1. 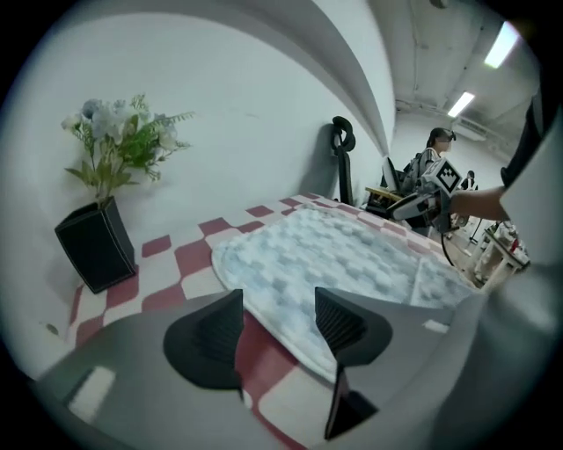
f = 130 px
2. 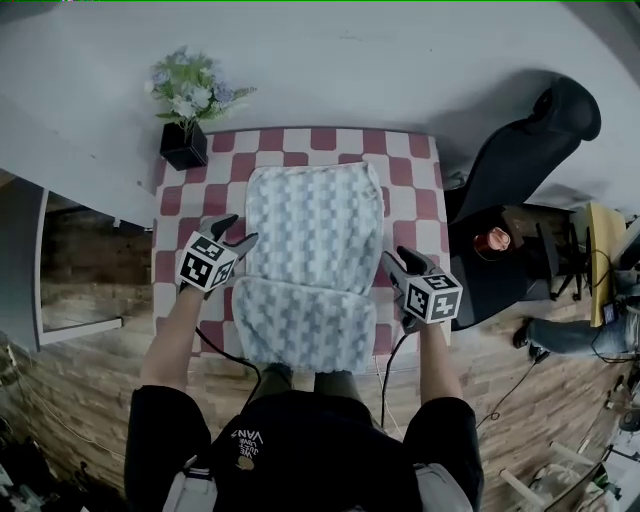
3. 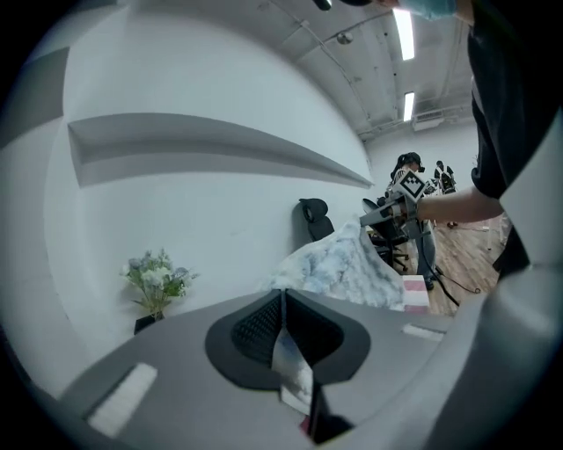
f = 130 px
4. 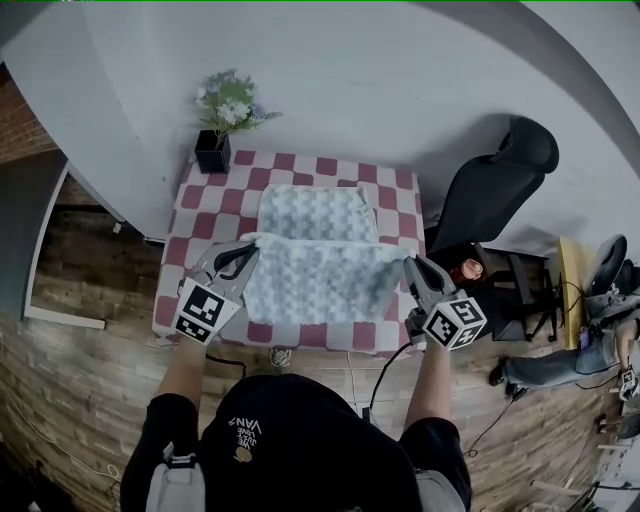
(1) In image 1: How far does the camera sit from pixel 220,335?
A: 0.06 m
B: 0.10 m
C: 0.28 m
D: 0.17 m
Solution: A
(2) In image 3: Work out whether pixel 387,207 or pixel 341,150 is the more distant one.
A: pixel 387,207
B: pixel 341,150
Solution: B
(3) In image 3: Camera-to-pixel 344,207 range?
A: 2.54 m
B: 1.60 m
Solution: B
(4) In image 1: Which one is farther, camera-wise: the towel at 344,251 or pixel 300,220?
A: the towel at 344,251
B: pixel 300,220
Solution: B
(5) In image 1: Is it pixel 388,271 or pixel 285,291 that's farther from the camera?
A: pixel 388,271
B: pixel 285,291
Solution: A
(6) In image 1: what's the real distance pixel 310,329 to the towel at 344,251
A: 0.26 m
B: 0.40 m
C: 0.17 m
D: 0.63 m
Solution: C
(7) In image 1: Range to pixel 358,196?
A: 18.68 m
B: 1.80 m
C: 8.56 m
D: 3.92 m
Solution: B
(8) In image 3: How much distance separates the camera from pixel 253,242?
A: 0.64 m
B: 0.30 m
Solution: A
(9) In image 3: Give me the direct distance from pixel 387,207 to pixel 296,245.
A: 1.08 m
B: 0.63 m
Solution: B
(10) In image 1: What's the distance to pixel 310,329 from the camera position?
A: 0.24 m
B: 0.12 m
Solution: B
